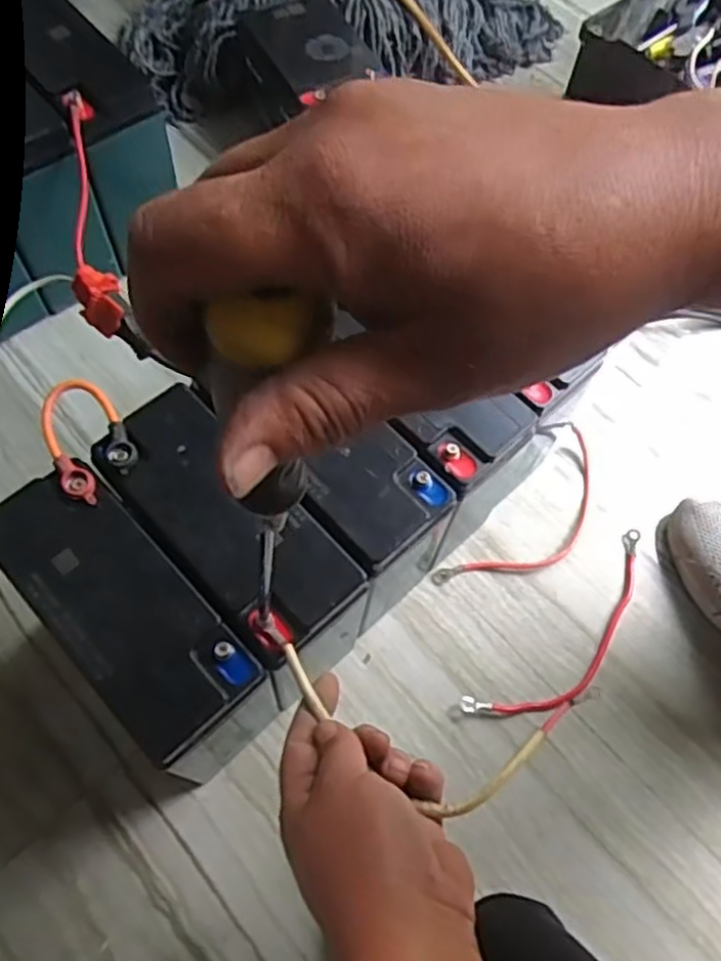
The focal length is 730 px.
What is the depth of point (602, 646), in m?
0.580
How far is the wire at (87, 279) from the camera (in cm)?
57.3
